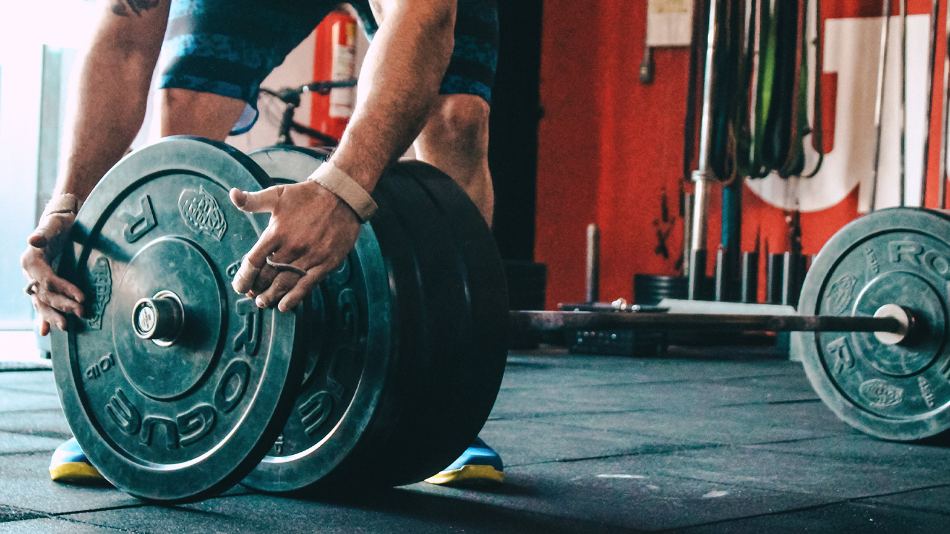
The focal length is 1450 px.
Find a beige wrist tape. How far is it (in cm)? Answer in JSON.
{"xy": [346, 190], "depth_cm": 173.6}
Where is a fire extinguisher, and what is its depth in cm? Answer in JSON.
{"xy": [334, 69], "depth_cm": 480.1}
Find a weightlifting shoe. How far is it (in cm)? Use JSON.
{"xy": [472, 468], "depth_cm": 203.6}
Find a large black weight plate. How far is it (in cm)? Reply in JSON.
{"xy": [214, 345], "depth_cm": 178.9}
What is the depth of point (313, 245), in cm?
170.6
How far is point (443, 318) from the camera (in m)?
1.861
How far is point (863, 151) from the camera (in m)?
5.214
